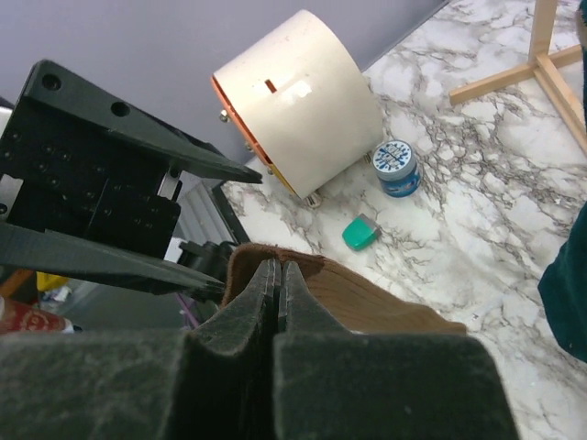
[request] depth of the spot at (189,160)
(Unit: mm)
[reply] Around 183mm.
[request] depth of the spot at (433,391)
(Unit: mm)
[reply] Around 29mm.
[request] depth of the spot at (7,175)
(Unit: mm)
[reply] Around 175mm.
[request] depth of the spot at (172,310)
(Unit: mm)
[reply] Around 681mm.
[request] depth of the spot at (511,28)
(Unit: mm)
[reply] Around 651mm.
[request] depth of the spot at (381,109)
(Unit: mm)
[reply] Around 695mm.
